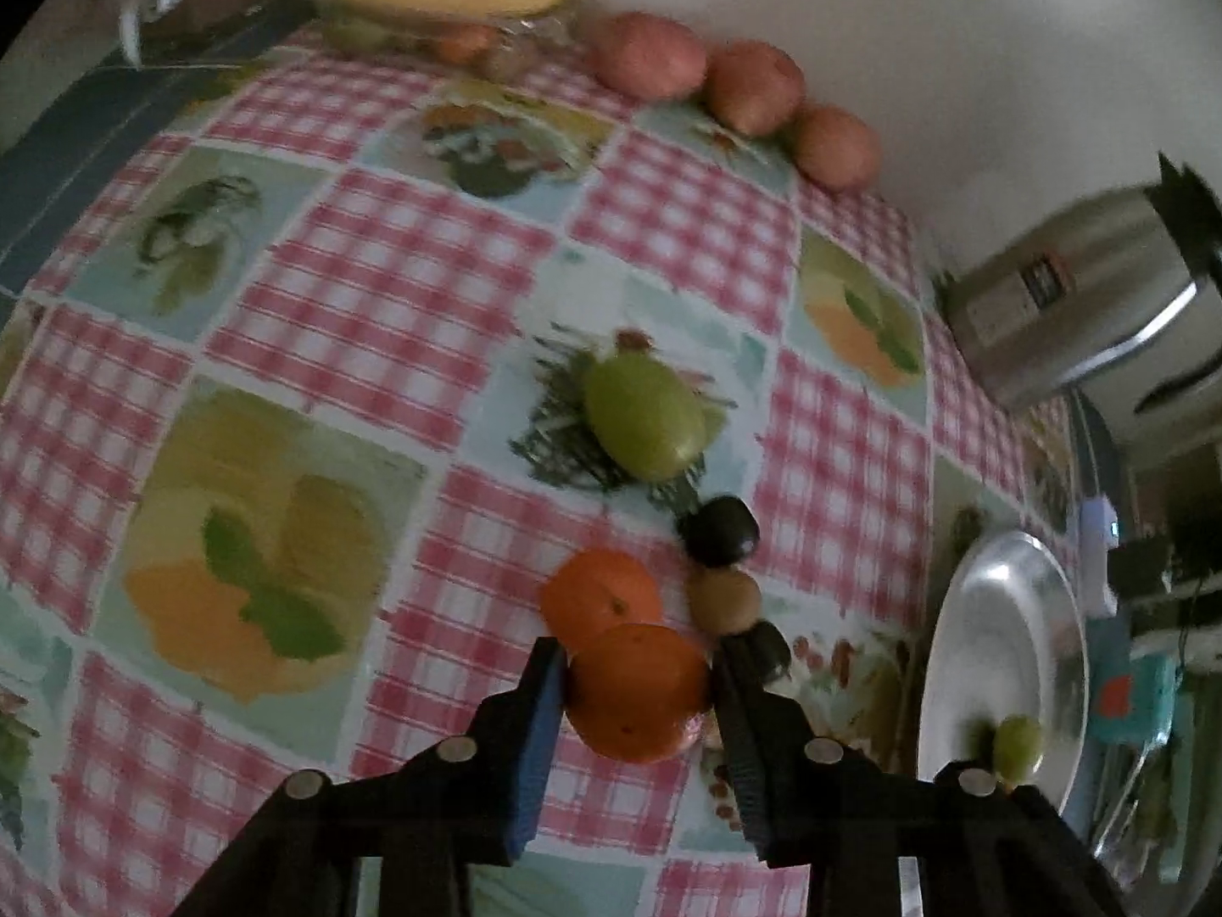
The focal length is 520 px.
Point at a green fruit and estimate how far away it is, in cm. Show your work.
Location: (642, 418)
Edge pixels: (589, 370), (696, 461)
Apparent size = √((696 − 589)² + (461 − 370)²) = 140 px
Actual size ≈ 5.1 cm
Distance from the camera = focal length × actual size ÷ apparent size = 520 × 5.1 ÷ 140 = 18.9 cm
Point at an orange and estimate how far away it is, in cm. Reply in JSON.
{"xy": [638, 701], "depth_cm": 10.6}
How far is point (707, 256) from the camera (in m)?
0.250
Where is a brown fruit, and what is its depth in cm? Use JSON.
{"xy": [725, 600], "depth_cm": 18.5}
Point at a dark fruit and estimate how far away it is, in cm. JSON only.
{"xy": [720, 528], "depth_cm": 19.2}
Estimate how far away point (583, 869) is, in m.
0.159
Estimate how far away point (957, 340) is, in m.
0.334
